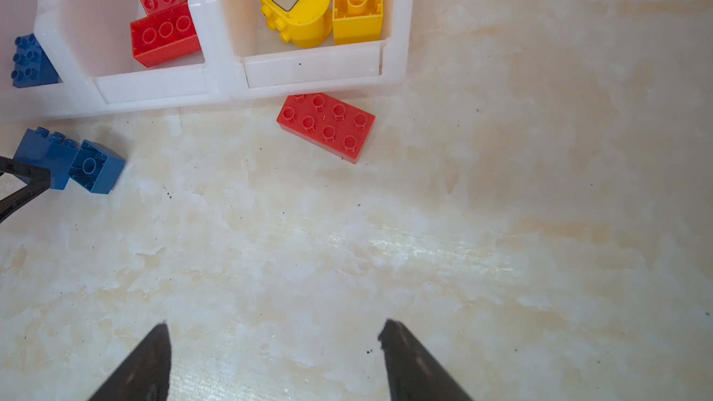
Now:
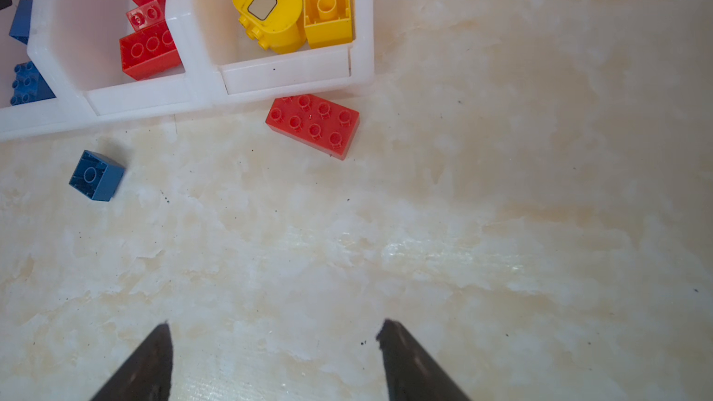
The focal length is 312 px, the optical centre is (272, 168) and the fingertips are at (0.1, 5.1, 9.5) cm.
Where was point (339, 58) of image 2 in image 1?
[370, 55]
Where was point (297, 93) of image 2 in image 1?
[312, 91]
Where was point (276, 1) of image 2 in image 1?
out of view
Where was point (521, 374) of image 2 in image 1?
[529, 390]
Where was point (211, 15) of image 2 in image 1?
[233, 2]
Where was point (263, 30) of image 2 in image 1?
[287, 21]
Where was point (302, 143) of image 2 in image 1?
[314, 144]
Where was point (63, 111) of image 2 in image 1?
[70, 97]
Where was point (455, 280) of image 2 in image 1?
[466, 292]
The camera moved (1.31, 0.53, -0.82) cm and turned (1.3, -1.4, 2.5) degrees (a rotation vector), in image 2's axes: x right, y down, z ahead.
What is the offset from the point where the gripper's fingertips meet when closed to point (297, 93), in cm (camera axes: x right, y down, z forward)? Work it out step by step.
Same point in image 1: (312, 91)
Lens distortion: small
Corrected for the turn = (312, 91) rotated by (-1.3, 1.4, -2.5) degrees = (316, 96)
Parallax in x = 316 − 297 = 19 px
Pixels from centre = 316 − 272 = 44 px
Depth = (focal length × move right − pixels from centre × move ahead) / parallax = (312 × 1.31 − 44 × (-0.82)) / 19 = (408.72 − (-36.08)) / 19 = 444.8 / 19 = 23.4 cm
Right of the camera ≈ 1.8 cm
Down from the camera ≈ -5.2 cm
Offset = (right, down, depth) − fingertips = (1.8, -5.2, 23.4) − (0.1, 5.1, 9.5) = (1.7, -10.3, 13.9) cm
If I closed now, would that point be between the fingertips? no
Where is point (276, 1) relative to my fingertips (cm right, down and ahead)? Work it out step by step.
Same point in image 1: out of view, so can't triangulate
Depth ≈ 23.4 cm
Right of the camera ≈ 0.2 cm
Down from the camera ≈ -11.7 cm
Offset = (right, down, depth) − fingertips = (0.2, -11.7, 23.4) − (0.1, 5.1, 9.5) = (0.1, -16.8, 13.9) cm
If I closed now, would that point be between the fingertips? no
